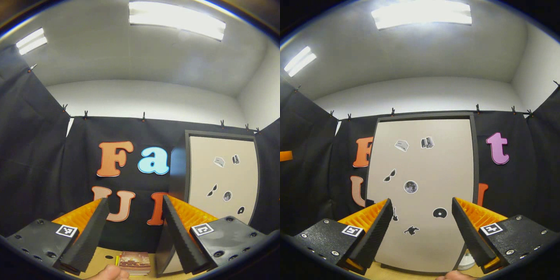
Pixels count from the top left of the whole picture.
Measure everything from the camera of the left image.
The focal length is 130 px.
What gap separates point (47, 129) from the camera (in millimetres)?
740

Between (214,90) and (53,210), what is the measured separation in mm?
2954

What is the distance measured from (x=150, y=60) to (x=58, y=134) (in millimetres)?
1774

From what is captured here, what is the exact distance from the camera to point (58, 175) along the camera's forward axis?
774mm

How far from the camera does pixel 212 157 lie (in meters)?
0.430

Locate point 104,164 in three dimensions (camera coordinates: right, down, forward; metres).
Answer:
(-0.261, 0.206, 0.871)

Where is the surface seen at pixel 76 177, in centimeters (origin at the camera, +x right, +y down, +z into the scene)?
(-48.3, 32.4, 82.7)

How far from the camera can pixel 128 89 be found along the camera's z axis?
1.913 metres

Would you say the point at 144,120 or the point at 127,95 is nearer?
the point at 144,120

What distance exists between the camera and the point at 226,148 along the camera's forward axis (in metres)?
0.437

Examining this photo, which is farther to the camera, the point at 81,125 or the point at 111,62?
the point at 111,62

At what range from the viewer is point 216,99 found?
182.6 centimetres

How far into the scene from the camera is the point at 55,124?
0.841m

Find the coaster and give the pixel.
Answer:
(135, 262)

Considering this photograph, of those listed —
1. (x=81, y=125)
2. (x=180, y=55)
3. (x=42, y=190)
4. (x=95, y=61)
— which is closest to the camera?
(x=42, y=190)

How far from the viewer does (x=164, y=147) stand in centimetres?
90.8

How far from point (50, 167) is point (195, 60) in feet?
7.612

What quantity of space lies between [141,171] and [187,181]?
477 mm
